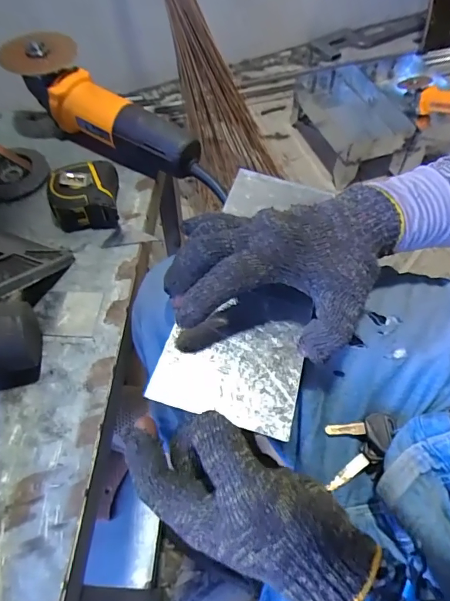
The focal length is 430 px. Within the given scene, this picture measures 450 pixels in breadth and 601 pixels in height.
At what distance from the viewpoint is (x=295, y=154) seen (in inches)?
55.80

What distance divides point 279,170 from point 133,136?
950mm

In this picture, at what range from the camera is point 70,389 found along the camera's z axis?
0.40 m

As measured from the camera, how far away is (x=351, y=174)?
1275mm

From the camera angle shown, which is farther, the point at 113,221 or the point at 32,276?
the point at 113,221

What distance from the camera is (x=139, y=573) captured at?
0.64 metres

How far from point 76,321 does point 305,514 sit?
288 mm

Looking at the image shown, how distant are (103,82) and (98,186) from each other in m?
1.45

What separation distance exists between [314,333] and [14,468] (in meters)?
0.27

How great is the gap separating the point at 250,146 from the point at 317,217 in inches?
40.07

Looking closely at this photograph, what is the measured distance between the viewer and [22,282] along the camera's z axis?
0.41 m

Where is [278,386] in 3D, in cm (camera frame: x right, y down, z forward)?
(3.8, 6.1, 31.0)

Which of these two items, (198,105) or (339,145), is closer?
(198,105)

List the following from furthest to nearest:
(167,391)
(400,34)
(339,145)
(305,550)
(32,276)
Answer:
1. (400,34)
2. (339,145)
3. (32,276)
4. (167,391)
5. (305,550)

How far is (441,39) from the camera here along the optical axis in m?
1.73

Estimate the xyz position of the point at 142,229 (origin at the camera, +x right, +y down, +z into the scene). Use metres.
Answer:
(-0.096, -0.082, 0.503)

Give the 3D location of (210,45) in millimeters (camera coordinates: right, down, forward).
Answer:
(-37, -662, 1129)

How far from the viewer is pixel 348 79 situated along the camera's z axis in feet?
4.67

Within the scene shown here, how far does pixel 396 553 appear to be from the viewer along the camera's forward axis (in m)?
0.33

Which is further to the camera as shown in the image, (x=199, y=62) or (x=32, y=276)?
(x=199, y=62)

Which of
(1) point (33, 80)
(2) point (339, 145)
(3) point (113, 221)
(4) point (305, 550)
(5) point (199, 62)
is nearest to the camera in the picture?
(4) point (305, 550)

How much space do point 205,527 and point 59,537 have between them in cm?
13.4

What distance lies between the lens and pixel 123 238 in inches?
19.43
